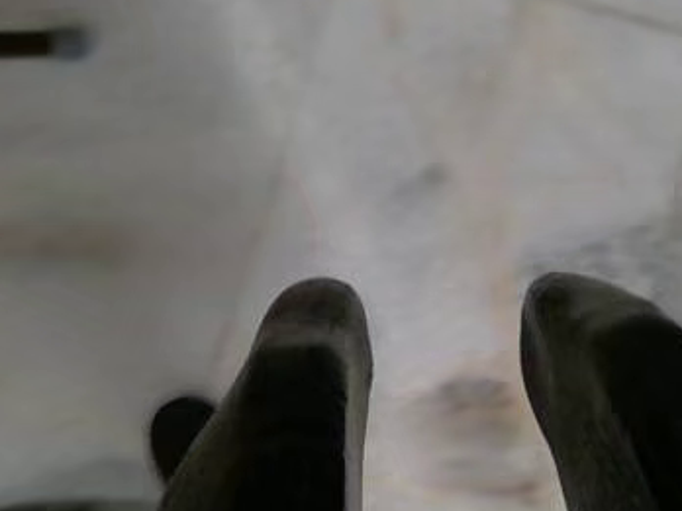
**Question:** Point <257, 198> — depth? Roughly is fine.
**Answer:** Estimated at 66 cm.

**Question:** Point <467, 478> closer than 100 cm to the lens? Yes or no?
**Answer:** Yes.

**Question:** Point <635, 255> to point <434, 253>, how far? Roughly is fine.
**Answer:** Looks like 17 cm.

